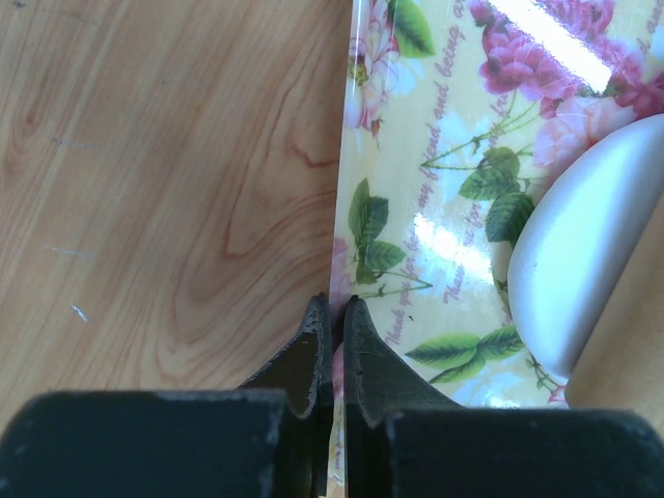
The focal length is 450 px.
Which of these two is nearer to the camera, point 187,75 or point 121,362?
point 187,75

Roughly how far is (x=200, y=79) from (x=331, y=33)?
0.038m

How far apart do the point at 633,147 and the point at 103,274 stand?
16.5 cm

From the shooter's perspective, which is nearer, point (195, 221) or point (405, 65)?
point (405, 65)

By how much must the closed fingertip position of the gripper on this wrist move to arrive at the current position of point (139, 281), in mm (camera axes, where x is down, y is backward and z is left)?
(-8, -1, 67)

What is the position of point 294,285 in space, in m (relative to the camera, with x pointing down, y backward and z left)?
(0.012, -0.151, 0.013)

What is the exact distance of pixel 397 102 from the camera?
0.412ft

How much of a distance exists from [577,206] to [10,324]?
18.8 centimetres

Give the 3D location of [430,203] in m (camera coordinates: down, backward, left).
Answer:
(-0.014, -0.137, -0.030)

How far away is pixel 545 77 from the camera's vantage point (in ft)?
0.402

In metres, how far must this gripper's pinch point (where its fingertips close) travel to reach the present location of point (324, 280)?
0.010

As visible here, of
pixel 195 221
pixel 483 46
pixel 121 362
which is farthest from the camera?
pixel 121 362

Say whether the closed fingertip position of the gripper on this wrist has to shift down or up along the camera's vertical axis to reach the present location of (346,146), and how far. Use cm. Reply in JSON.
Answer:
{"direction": "up", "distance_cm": 4.9}

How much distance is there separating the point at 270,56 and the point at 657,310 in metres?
0.123

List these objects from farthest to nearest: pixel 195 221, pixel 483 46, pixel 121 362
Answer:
1. pixel 121 362
2. pixel 195 221
3. pixel 483 46

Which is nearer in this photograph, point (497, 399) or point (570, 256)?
point (570, 256)

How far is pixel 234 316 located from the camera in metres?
0.155

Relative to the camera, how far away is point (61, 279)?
5.89 inches

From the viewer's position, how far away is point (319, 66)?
125 mm

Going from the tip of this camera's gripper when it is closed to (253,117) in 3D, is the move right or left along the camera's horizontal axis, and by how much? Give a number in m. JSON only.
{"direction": "left", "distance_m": 0.025}

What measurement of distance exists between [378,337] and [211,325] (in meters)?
0.073

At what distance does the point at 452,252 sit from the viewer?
0.143m

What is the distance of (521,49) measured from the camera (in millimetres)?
120

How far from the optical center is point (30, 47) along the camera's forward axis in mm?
123

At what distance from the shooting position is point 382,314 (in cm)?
15.2

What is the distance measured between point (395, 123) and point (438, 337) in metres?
0.075

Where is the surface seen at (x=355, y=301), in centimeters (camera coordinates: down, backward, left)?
(1.6, -13.6, -0.7)
